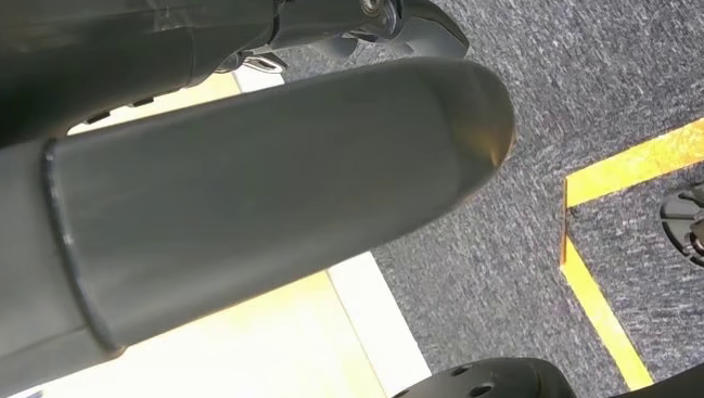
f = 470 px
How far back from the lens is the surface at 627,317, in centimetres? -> 67.7cm.
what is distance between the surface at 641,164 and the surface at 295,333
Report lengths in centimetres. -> 81.6cm.
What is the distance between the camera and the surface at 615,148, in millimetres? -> 596mm.
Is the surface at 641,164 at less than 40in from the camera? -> Yep.
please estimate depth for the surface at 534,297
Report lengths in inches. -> 31.6in.
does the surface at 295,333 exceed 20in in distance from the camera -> Yep.
